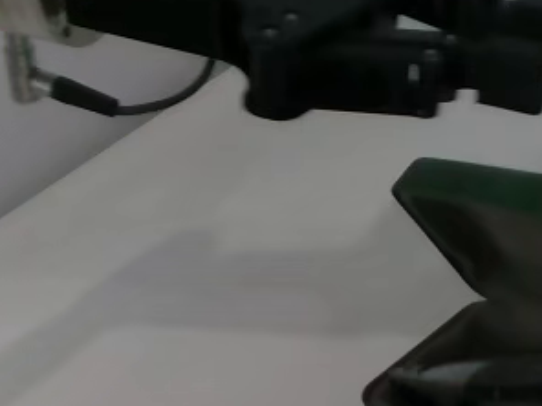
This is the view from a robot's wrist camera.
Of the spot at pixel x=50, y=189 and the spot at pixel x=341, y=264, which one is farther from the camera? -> The spot at pixel x=50, y=189
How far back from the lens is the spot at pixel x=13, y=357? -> 657 millimetres
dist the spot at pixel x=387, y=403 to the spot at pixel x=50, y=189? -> 507 millimetres
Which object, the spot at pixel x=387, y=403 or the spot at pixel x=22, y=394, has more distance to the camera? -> The spot at pixel x=22, y=394
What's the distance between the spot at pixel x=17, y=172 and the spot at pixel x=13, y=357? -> 255 millimetres
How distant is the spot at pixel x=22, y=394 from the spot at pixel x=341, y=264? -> 191 millimetres
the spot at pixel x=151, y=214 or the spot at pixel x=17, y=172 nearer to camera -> The spot at pixel x=151, y=214
